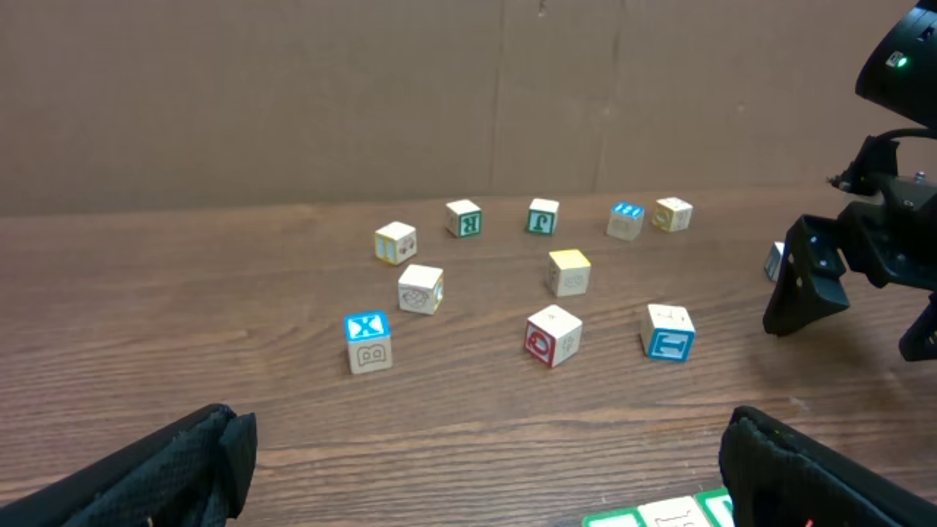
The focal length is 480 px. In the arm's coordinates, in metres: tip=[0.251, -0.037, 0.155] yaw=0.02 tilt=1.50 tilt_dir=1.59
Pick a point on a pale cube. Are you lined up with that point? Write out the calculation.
Pale cube: pixel (420, 278)
Going straight down, the gripper lands: below the picture
Gap right in the picture ≈ -0.035 m
Gap up in the picture ≈ 0.271 m
Picture right, in the arm's axes = (cos(yaw), sin(yaw)) = (cos(0.02), sin(0.02)) = (1.000, 0.020)
Picture up, in the arm's axes = (-sin(yaw), cos(yaw)) = (-0.020, 1.000)
Move = gap right × picture right + gap up × picture up = -0.035 × (1.000, 0.020) + 0.271 × (-0.020, 1.000) = (-0.040, 0.270) m
Goal = tip + move = (0.251, -0.037) + (-0.040, 0.270) = (0.211, 0.233) m
Length of the move = √((-0.040)² + 0.270²) = 0.273 m
Lined up (within 0.02 m)? 0.273 ≥ 0.02, so no
